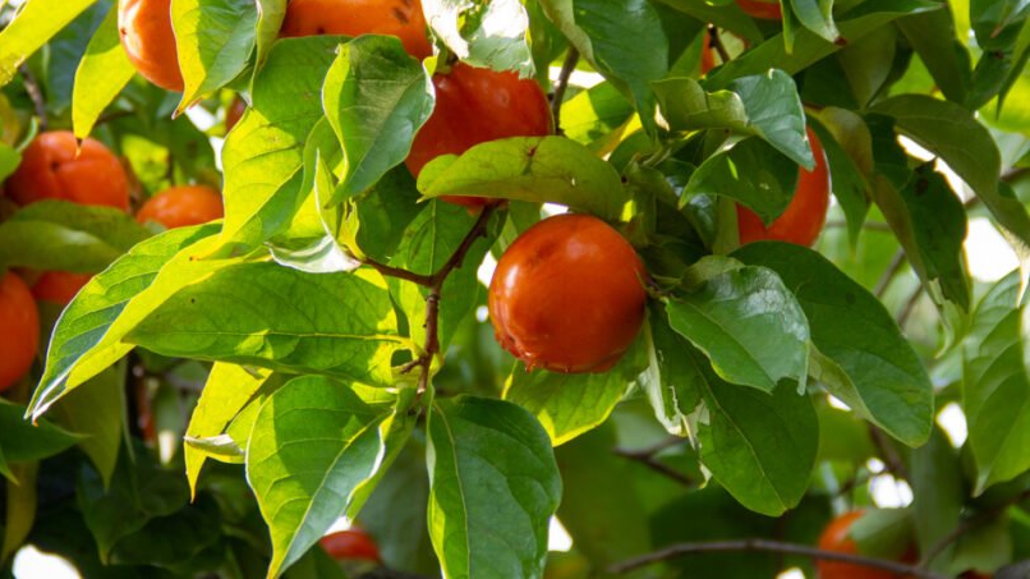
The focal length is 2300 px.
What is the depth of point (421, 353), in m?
0.989
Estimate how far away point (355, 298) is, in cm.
98.7
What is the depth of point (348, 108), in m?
0.899
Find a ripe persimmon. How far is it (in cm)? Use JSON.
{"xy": [569, 295], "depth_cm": 93.8}
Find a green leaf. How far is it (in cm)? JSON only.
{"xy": [280, 321], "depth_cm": 96.8}
